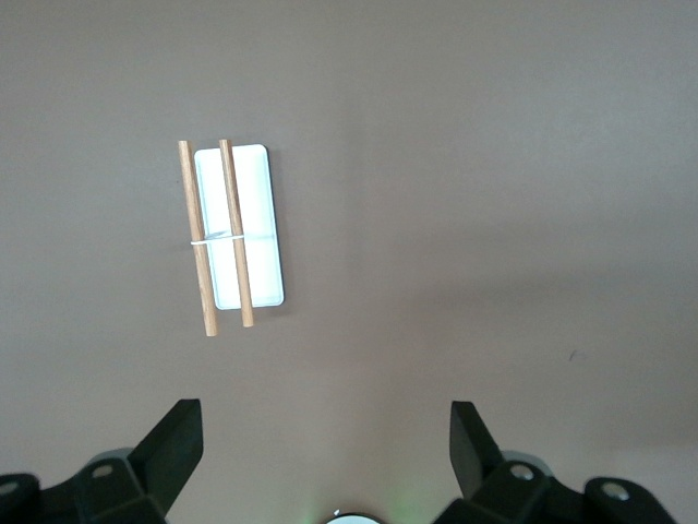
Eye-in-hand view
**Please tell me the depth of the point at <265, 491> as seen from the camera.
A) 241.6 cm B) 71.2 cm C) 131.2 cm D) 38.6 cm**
B

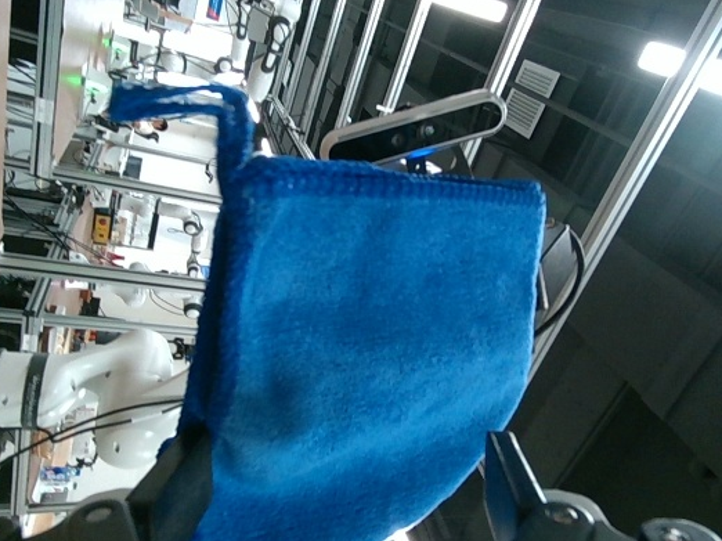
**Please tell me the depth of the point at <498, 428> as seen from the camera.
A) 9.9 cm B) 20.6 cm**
B

